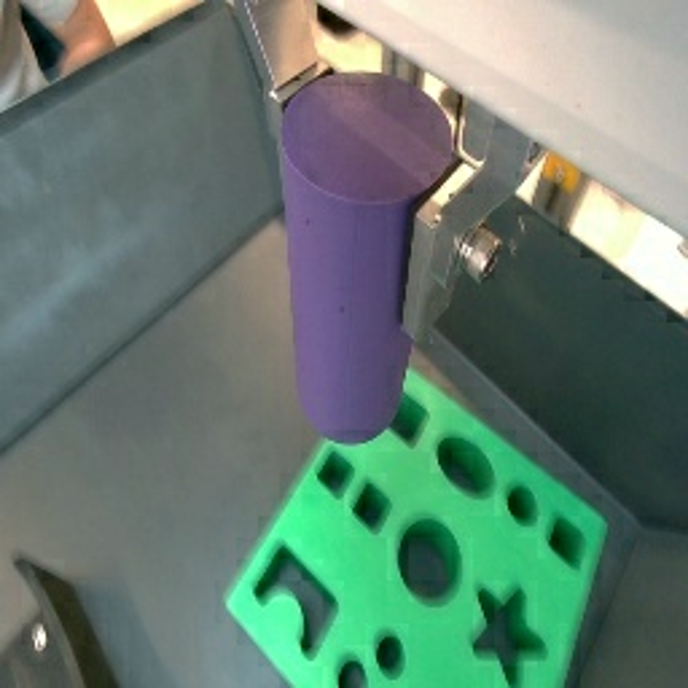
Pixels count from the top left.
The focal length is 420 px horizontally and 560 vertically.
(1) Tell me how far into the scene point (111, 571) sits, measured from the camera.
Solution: ~38.8cm
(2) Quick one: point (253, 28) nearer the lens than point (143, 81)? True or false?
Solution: true
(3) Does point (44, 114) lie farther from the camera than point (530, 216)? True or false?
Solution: true
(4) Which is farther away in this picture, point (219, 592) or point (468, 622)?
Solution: point (219, 592)
